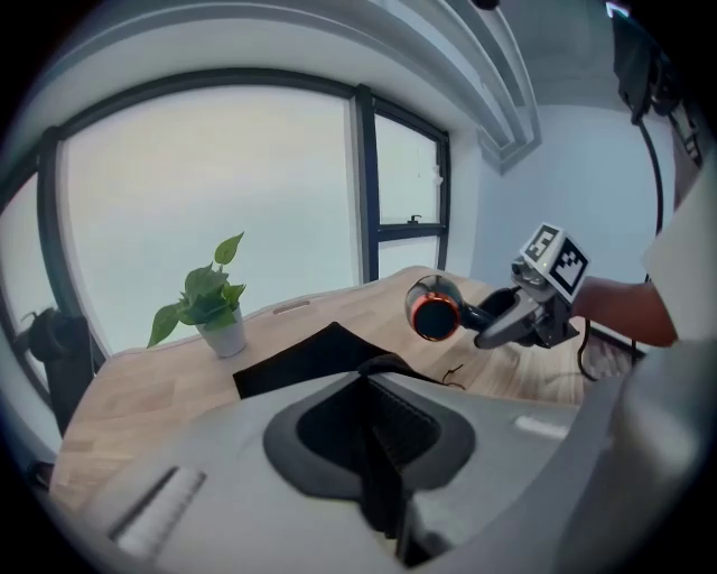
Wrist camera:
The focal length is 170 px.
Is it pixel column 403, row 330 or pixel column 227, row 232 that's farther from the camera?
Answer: Pixel column 227, row 232
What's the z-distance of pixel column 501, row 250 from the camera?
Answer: Approximately 171.5 cm
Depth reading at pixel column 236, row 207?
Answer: Approximately 59.7 cm
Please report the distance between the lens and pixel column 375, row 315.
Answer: Approximately 44.7 cm
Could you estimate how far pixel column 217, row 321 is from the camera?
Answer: Approximately 24.1 cm
